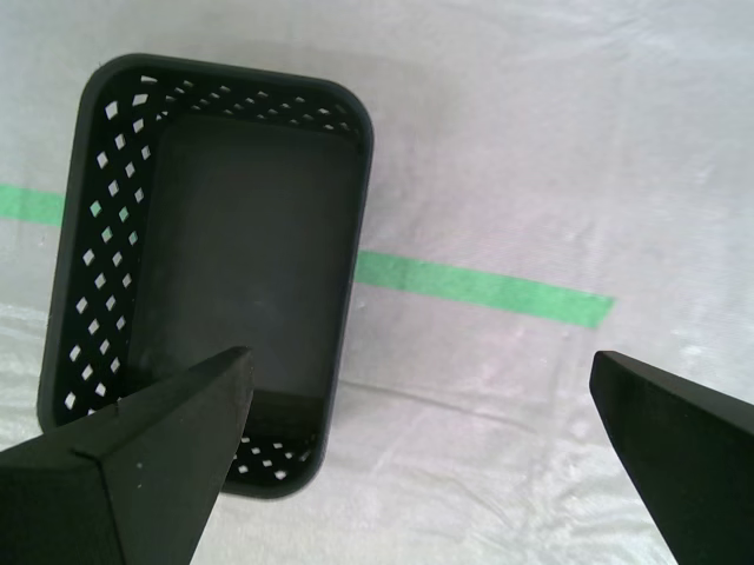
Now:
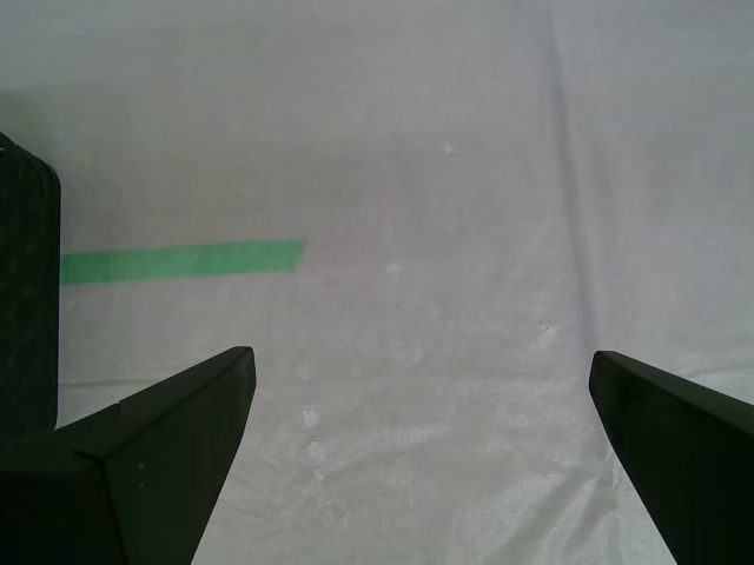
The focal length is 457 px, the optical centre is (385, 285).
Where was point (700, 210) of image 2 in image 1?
out of view
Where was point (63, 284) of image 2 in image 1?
[356, 280]
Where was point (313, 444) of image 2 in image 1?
[571, 497]
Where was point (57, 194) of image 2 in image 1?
[368, 185]
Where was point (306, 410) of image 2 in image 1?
[572, 465]
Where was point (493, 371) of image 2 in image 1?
out of view
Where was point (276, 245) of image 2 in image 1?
[582, 297]
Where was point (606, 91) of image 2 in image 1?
out of view
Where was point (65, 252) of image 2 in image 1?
[363, 248]
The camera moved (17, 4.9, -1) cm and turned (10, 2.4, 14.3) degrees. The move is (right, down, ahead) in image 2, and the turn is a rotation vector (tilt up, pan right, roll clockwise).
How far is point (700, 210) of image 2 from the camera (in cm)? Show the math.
Same point in image 1: out of view, so can't triangulate
Estimated depth ~ 27.4 cm
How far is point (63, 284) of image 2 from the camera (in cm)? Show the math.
Same point in image 1: (356, 280)
Lens distortion: small
With the camera's turn undone = (356, 280) rotated by (-10, -2.4, -14.3) degrees = (346, 370)
Shift in x = 346 - 63 = 283 px
Pixels from centre = 346 - 385 = -39 px
Depth = (focal length * move right - pixels from centre * move ahead) / shift = (457 * 17 - (-39) * (-1)) / 283 = (7769 - 39) / 283 = 7730 / 283 = 27.3 cm
